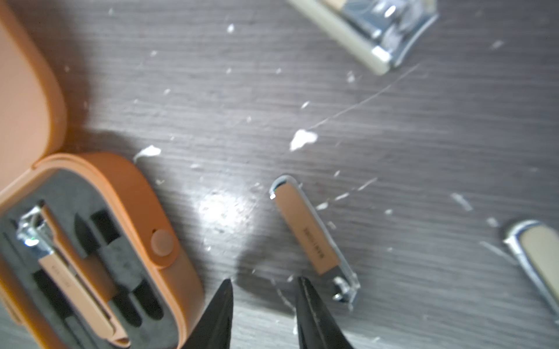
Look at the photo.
Query: To grasp the clipper seen at column 311, row 236, what opening width is needed? Answer in a sentence.
Result: Side to side, the width of the clipper seen at column 311, row 236 is about 1.4 centimetres.
Query: Work out how long the clipper seen at column 311, row 236 is. Answer in a sentence.
Result: The longest visible dimension of the clipper seen at column 311, row 236 is 6.6 centimetres.
Query: Tell me how far into the scene the clipper seen at column 311, row 236 sits, measured from the camera. Answer in a sentence.
Result: The z-distance from the camera to the clipper seen at column 311, row 236 is 8.8 centimetres.
